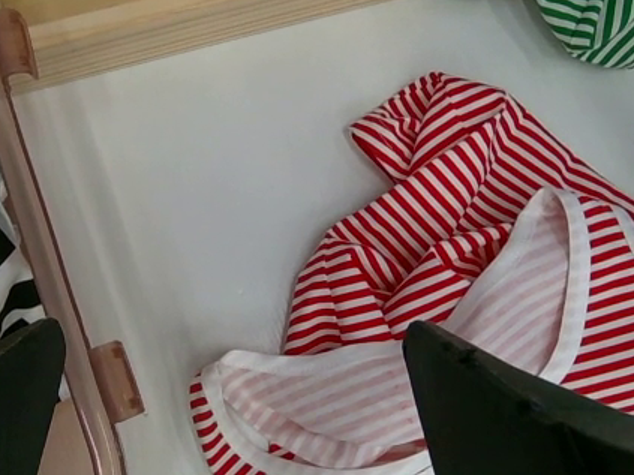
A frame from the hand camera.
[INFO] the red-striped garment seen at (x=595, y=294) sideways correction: 0.209 m right
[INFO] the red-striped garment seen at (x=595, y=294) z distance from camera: 0.344 m
